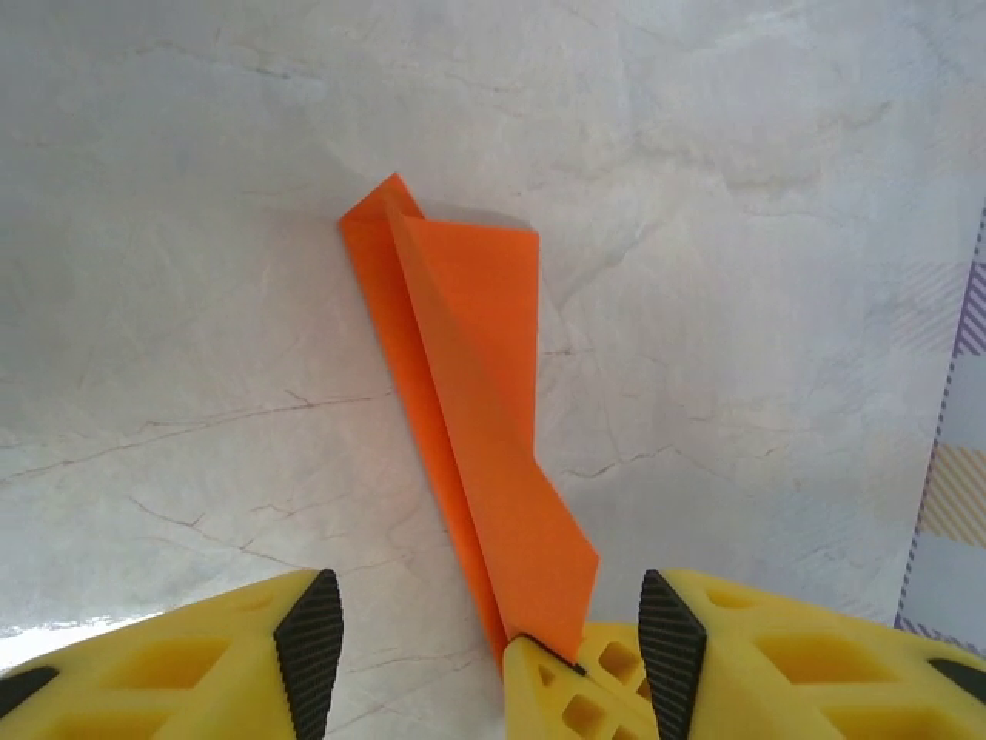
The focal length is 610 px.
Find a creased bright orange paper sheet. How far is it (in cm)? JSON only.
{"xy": [450, 289], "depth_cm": 17.6}
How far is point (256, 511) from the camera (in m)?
0.153
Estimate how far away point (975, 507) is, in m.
0.545
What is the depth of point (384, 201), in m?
0.161
